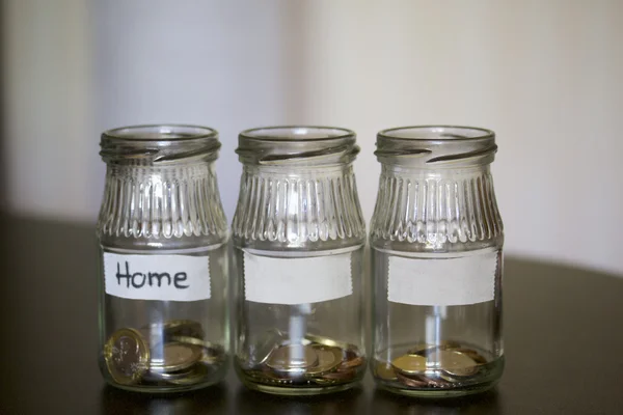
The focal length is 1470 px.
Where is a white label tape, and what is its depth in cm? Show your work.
Pixel: (297, 279)
Edges: (244, 280), (351, 277)
Size in pixels = √((351 - 244)² + (280 - 277)²) = 107 px
Physical size ≈ 4.4 cm
Distance from the camera = focal length × physical size / size in pixels = 1470 × 4.4 / 107 = 60.4 cm
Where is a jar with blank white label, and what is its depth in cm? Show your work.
Pixel: (436, 264)
Edges: (436, 127), (438, 394)
Size in pixels = √((438 - 436)² + (394 - 127)²) = 267 px
Physical size ≈ 11.1 cm
Distance from the camera = focal length × physical size / size in pixels = 1470 × 11.1 / 267 = 61.1 cm
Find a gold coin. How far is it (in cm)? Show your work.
Pixel: (127, 356)
Edges: (125, 329), (128, 384)
Size in pixels = √((128 - 125)² + (384 - 329)²) = 55 px
Physical size ≈ 2.3 cm
Distance from the camera = focal length × physical size / size in pixels = 1470 × 2.3 / 55 = 61.5 cm
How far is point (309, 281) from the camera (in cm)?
60.1
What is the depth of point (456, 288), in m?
0.598
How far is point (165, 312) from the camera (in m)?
0.625
